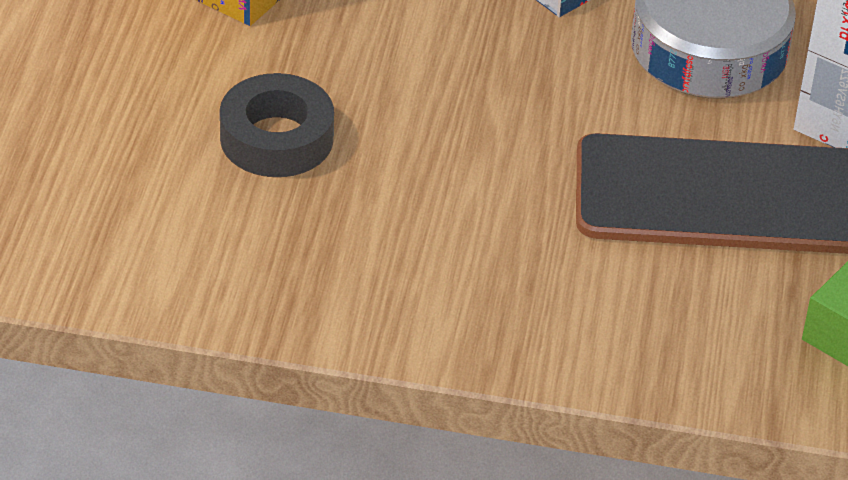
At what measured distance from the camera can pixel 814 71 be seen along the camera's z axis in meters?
1.390

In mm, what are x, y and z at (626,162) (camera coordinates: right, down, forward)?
(103, -40, 1388)

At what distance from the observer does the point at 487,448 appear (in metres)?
2.407

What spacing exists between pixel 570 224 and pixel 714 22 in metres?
0.146

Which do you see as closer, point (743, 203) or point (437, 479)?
point (743, 203)

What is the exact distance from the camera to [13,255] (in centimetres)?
133.5

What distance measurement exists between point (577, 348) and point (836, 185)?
17.5 centimetres

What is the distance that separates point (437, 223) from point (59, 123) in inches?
8.10

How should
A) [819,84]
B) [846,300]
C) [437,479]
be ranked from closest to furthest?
[846,300], [819,84], [437,479]

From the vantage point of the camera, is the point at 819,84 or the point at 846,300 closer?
the point at 846,300

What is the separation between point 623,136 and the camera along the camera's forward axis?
4.600 ft

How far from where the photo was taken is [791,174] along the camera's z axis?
4.551ft

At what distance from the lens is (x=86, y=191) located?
136.9 cm

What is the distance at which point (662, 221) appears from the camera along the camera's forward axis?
1359 mm

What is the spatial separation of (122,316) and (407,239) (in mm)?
149

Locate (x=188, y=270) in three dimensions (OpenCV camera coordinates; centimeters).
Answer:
(-11.5, 1.5, 133.2)

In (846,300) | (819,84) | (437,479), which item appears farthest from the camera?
(437,479)

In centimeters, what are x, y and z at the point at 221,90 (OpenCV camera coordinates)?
(-10.6, -7.8, 142.7)

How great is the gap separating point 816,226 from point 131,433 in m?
1.150

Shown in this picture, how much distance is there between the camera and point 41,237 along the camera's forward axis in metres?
1.344

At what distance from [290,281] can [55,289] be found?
0.114 meters

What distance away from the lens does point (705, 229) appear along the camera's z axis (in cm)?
135.6

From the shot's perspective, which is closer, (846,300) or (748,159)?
(846,300)
